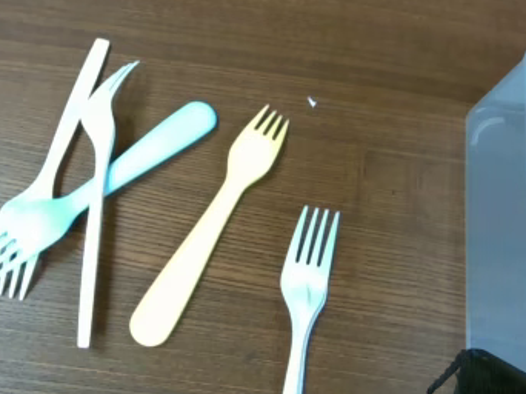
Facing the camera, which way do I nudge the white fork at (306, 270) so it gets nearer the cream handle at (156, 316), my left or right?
right

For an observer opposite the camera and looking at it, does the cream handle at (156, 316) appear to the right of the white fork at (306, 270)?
yes

